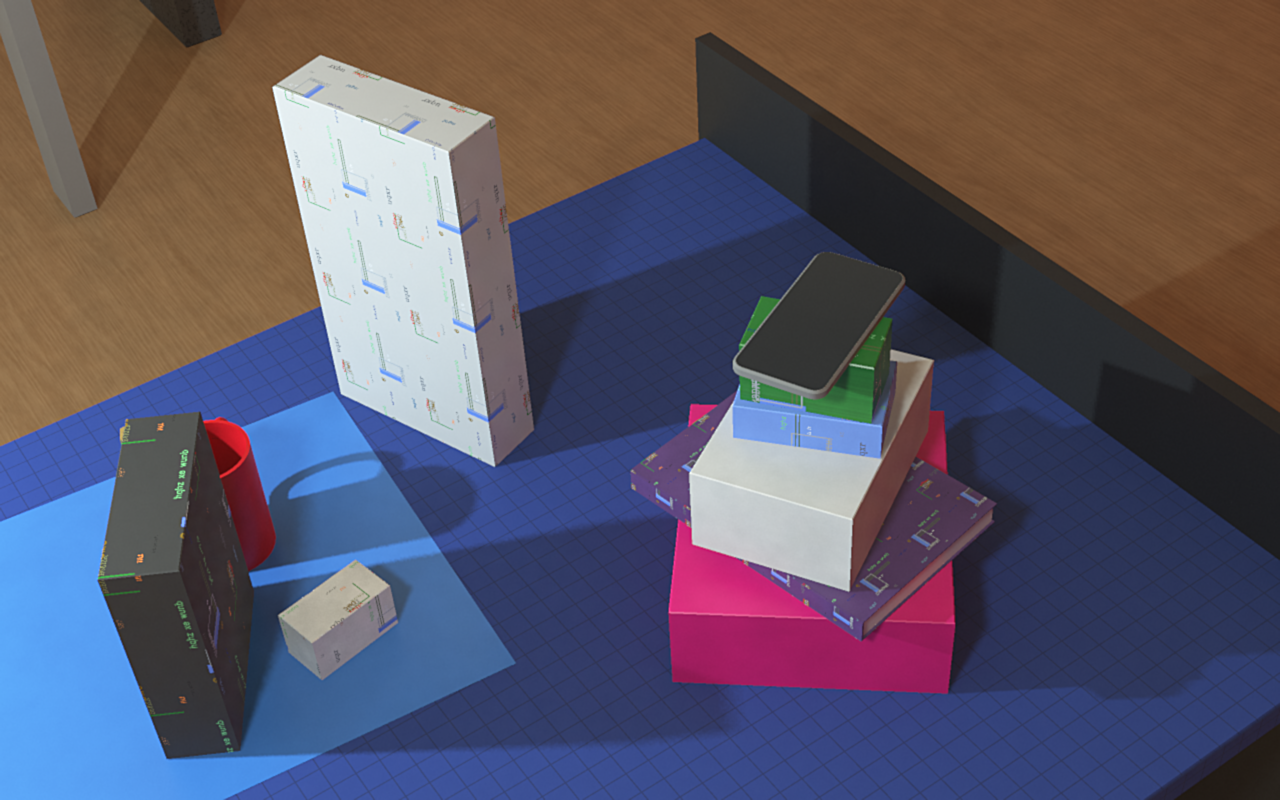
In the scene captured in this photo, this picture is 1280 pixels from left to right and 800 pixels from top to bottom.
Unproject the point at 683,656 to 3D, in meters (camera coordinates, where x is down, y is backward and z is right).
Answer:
(0.197, -1.329, 0.033)

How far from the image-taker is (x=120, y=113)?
317.2 cm

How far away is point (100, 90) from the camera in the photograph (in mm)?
3235

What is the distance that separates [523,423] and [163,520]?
16.11 inches

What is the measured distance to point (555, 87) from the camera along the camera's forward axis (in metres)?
3.163

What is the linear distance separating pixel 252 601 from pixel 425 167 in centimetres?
38.9

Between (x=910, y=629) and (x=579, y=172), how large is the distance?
5.876 ft

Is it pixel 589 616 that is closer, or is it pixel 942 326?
pixel 589 616

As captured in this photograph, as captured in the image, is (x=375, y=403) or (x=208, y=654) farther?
(x=375, y=403)

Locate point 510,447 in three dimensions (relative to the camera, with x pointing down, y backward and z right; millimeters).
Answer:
(42, -1550, -116)

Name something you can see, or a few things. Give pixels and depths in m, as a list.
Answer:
- box (179, 585): 1.195 m

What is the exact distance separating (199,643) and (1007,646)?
616 millimetres

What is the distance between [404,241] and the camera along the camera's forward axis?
4.653 ft

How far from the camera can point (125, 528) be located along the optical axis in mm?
1219

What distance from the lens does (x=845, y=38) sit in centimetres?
323.9

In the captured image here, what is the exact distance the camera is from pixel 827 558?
1.261m

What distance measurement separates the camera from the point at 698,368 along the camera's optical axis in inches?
64.00

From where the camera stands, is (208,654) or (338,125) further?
(338,125)
